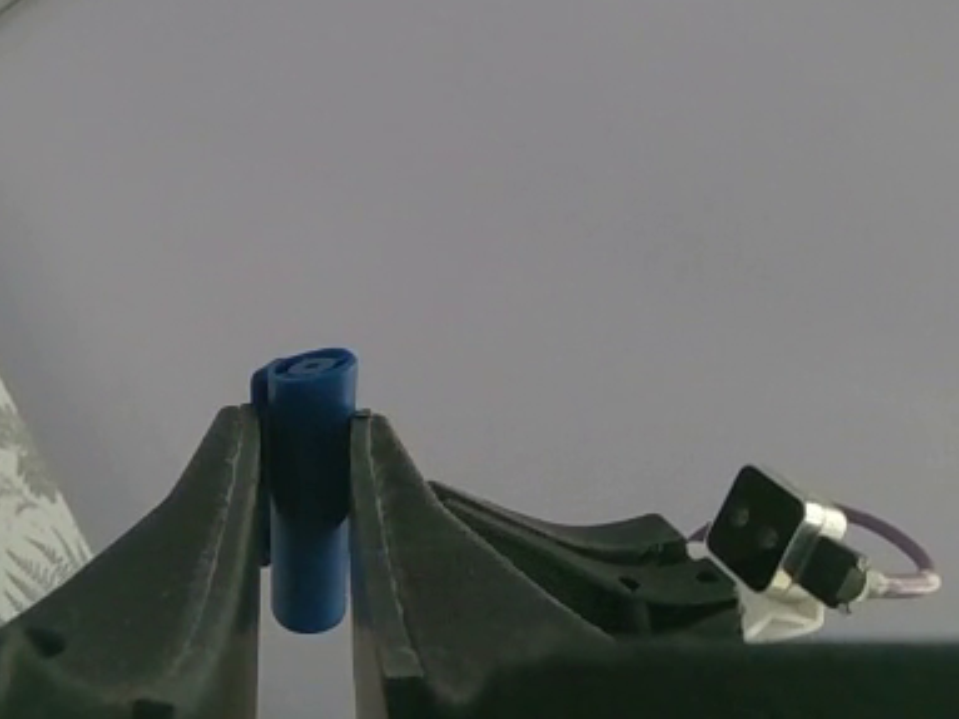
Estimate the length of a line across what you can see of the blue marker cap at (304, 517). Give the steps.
Actual size ~ 3.6 cm
Endpoints: (304, 354), (304, 632)
Size in the image = 632 - 354 = 278 px
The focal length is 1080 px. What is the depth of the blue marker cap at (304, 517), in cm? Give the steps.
Distance = focal length * actual size / size in the image = 1080 * 3.6 / 278 = 14.0 cm
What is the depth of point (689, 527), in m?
0.815
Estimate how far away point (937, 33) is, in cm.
79.9
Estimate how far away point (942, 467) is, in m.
0.780
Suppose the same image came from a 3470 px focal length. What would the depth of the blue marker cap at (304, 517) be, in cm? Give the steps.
Distance = focal length * actual size / size in the image = 3470 * 3.6 / 278 = 44.9 cm
